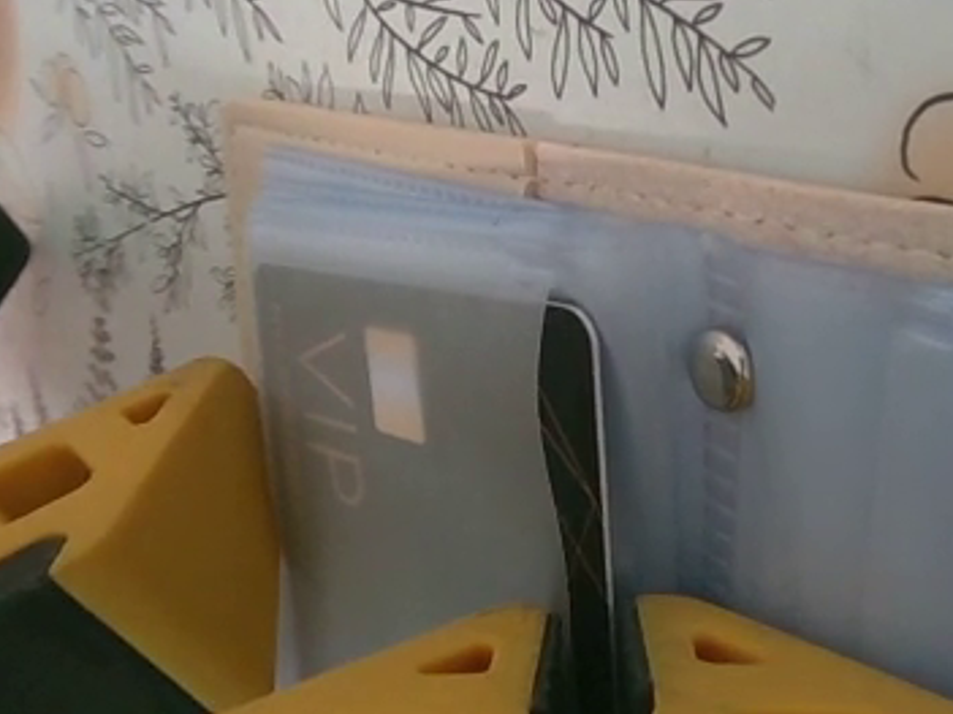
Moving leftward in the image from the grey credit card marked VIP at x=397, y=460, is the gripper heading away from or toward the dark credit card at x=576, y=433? Away from
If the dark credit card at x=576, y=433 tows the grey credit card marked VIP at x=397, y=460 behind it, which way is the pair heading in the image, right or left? Right
